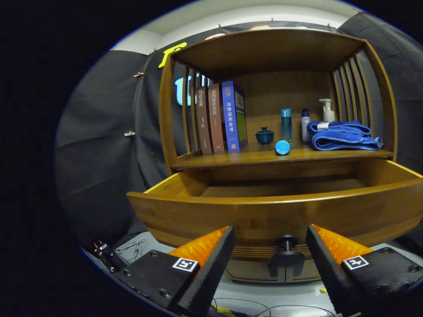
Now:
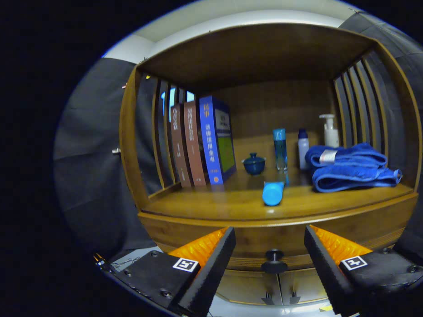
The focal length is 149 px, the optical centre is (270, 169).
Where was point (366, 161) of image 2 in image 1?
[353, 130]
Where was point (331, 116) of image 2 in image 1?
[328, 100]
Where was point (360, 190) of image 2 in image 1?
[349, 150]
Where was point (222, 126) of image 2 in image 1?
[239, 105]
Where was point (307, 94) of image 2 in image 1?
[310, 82]
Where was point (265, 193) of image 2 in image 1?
[277, 146]
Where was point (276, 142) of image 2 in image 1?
[283, 119]
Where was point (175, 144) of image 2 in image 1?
[200, 118]
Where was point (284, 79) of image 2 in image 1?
[290, 69]
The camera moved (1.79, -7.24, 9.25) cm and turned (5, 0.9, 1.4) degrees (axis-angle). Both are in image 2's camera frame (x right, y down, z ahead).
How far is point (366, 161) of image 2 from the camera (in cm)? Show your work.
In image 1: (353, 130)
Lens distortion: too large to triangulate
Depth by eye ~ 23.7 cm
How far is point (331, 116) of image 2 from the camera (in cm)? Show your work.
In image 1: (328, 100)
Lens distortion: too large to triangulate
Depth by eye ~ 39.5 cm
